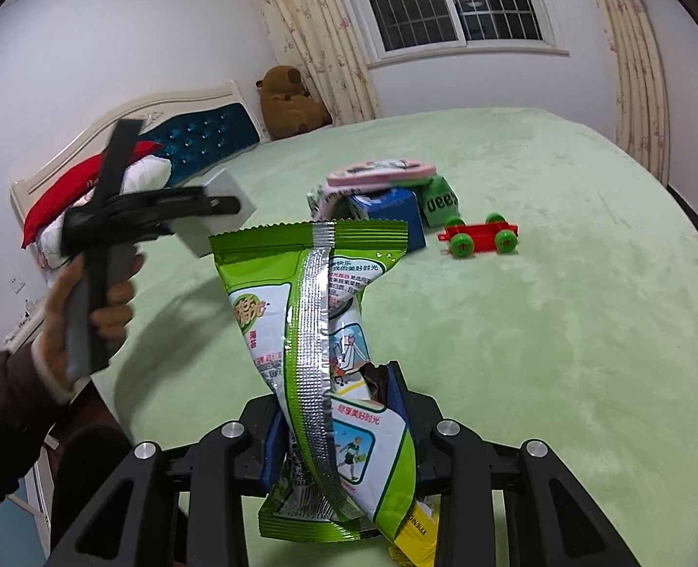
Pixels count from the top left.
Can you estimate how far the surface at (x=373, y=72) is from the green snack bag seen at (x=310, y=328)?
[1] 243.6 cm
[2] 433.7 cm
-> [1]
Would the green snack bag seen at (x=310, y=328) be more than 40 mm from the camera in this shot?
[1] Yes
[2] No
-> [1]
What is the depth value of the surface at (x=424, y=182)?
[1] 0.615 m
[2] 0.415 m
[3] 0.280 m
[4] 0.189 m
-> [3]
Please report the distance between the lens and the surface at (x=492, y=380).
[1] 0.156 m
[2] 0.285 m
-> [1]
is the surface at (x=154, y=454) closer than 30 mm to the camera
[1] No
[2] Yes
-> [1]
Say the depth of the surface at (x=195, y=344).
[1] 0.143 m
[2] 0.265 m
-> [2]
